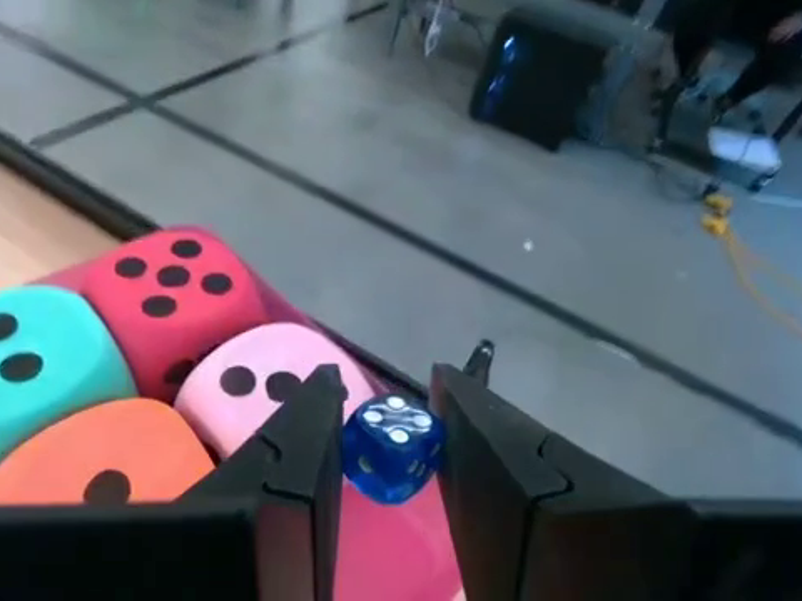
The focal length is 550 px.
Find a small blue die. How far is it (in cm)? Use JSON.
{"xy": [393, 433], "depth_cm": 9.0}
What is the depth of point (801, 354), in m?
1.762
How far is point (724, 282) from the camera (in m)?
1.990
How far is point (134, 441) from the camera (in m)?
0.213
